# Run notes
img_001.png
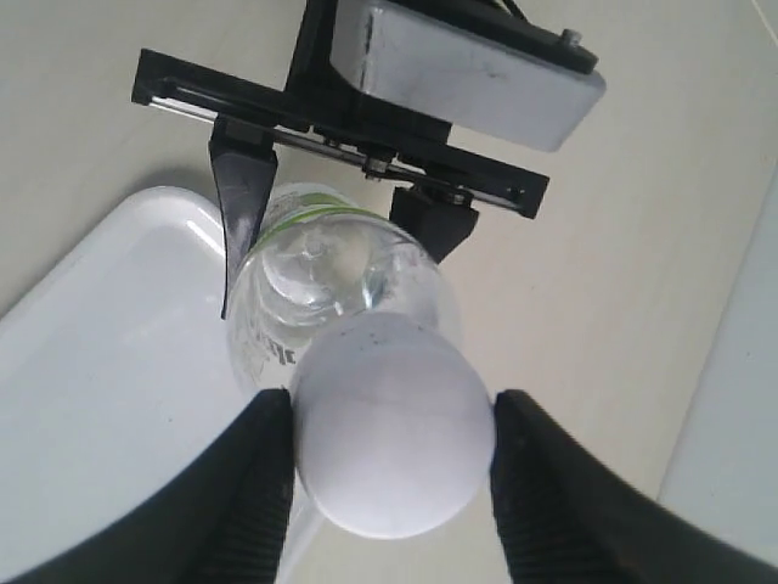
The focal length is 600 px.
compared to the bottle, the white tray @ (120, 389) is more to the left in this shot.
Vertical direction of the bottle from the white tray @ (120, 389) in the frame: up
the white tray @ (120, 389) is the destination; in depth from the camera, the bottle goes farther
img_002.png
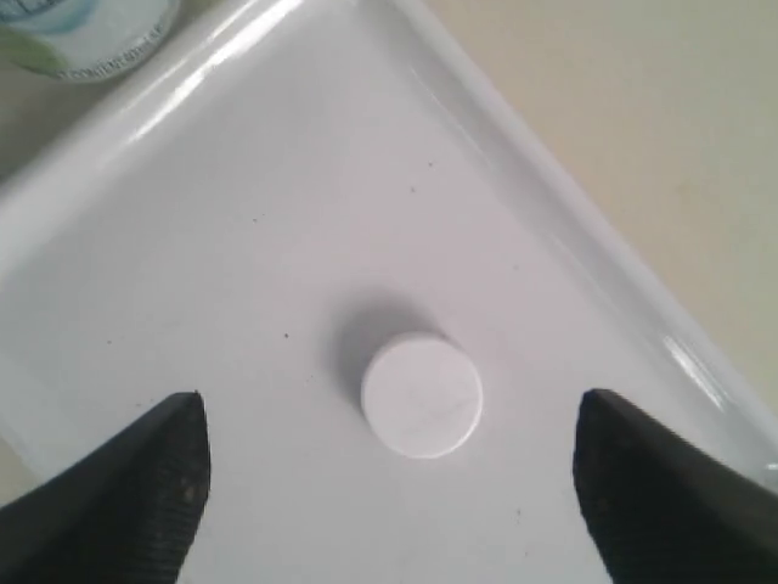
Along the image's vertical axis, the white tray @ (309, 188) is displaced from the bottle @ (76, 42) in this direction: down.
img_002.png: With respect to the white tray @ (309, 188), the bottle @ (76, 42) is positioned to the left in the frame.
